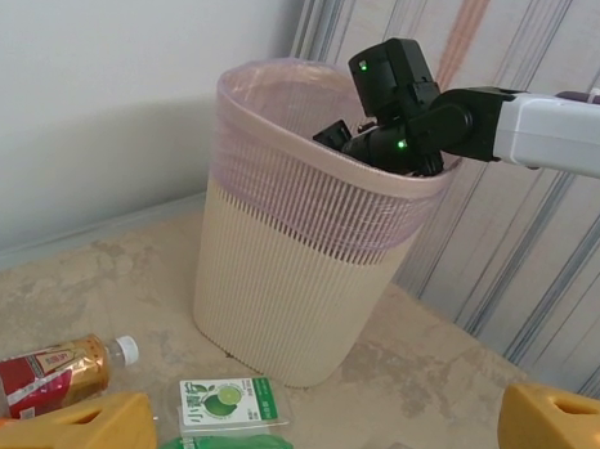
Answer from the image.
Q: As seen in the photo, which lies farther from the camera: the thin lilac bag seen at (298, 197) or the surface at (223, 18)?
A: The surface at (223, 18).
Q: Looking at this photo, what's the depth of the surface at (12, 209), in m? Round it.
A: 0.70 m.
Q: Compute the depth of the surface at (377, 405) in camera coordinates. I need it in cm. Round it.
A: 60 cm.
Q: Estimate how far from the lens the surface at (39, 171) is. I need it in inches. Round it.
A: 28 in.
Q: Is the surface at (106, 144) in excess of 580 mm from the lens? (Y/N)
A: Y.
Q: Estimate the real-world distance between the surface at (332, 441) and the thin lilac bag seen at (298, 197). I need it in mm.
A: 276 mm.
